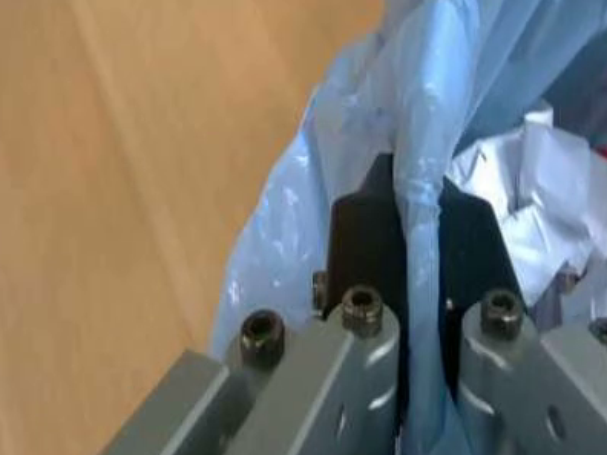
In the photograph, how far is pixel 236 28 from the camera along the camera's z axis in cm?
47.2

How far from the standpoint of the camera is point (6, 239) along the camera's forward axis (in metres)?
0.452

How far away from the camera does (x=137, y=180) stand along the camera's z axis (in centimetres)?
44.2

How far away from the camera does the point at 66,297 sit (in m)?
0.425

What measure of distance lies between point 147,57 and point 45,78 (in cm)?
10.0

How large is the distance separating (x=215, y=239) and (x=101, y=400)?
11.9cm

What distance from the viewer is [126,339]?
0.406 meters

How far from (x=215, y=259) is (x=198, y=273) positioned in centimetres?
1.5

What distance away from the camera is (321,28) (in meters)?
0.458

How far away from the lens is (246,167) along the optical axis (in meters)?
0.430

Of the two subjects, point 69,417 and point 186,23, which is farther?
point 186,23

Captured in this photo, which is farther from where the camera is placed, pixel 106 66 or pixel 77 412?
pixel 106 66

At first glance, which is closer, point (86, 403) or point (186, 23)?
point (86, 403)

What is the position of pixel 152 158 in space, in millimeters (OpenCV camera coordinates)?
(-128, -45, 446)

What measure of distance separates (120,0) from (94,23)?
0.030m

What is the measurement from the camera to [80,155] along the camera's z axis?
0.461 meters

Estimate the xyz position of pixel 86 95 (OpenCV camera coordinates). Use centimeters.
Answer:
(-19.7, -9.2, 48.0)

